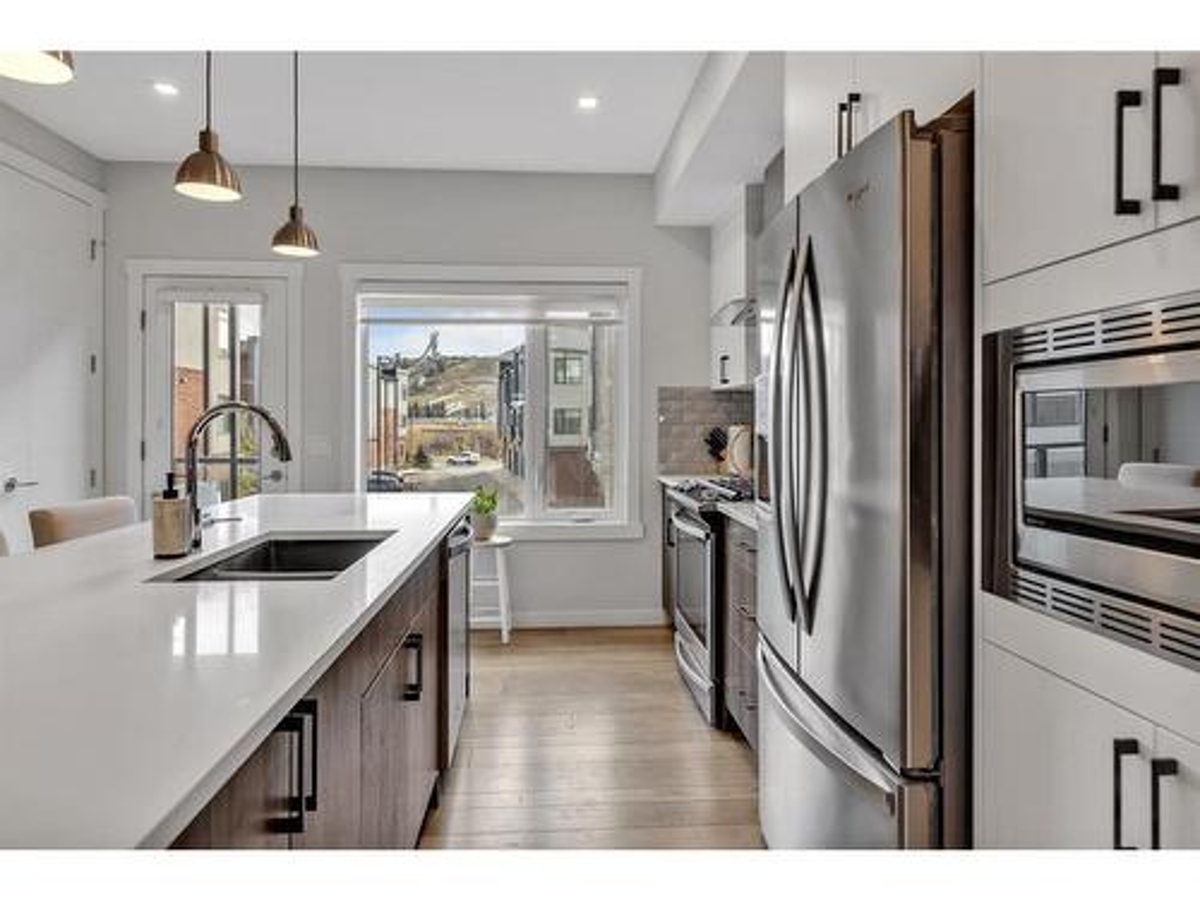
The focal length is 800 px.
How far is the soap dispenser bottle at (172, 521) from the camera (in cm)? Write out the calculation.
Edges: (170, 471), (173, 559)
Physical span ≈ 19.7 cm
Apparent span = √((173 - 170)² + (559 - 471)²) = 88 px
Distance from the camera = focal length · physical span / apparent span = 800 · 19.7 / 88 = 179.1 cm
